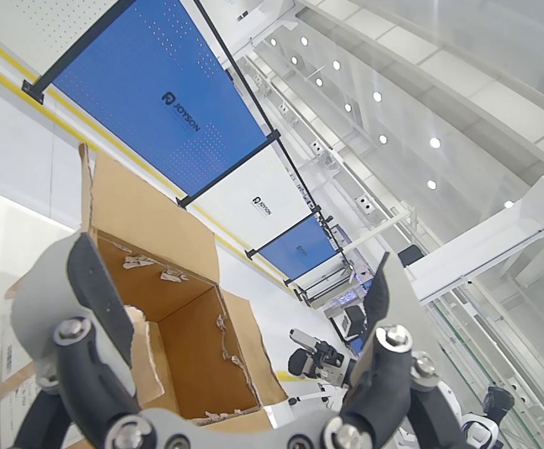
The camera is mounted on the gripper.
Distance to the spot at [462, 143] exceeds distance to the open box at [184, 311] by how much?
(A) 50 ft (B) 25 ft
B
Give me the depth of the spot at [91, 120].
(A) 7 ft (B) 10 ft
A
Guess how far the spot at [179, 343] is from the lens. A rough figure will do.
2 ft.
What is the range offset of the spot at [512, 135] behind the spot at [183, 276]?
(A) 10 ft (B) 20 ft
B
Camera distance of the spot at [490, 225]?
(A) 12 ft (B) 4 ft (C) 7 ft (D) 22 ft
D
